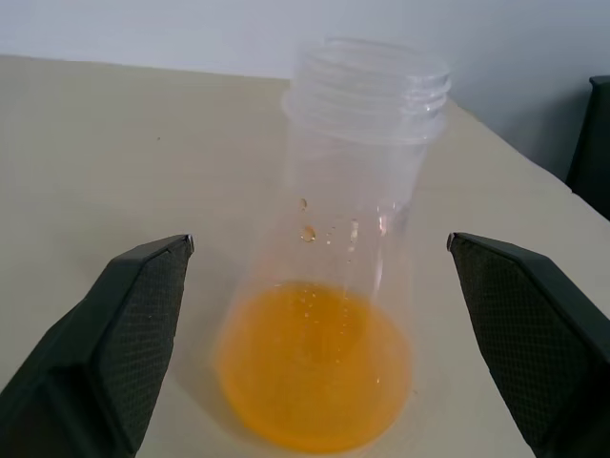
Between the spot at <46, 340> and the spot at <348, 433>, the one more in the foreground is the spot at <46, 340>.
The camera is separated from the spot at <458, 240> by 0.098 m.
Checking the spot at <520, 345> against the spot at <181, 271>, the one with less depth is the spot at <520, 345>.
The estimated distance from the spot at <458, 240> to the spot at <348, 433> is 0.106 m.
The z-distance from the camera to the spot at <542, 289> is 0.067 m.
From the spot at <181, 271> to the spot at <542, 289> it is 0.078 m.
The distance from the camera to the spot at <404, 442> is 0.162 m.
